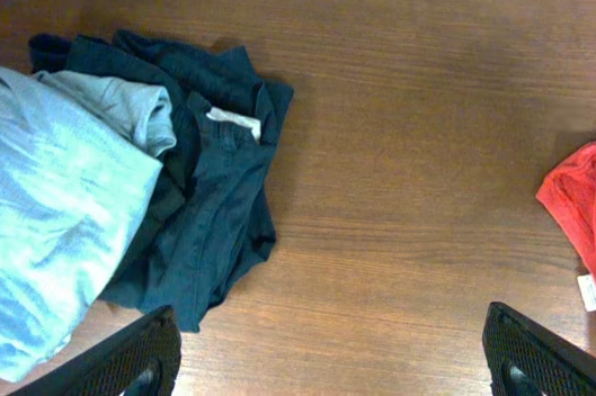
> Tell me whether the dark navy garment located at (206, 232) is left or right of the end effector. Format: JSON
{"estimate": "left"}
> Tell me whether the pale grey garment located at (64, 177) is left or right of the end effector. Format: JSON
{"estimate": "left"}
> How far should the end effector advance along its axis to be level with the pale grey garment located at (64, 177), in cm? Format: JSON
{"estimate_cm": 18.6}
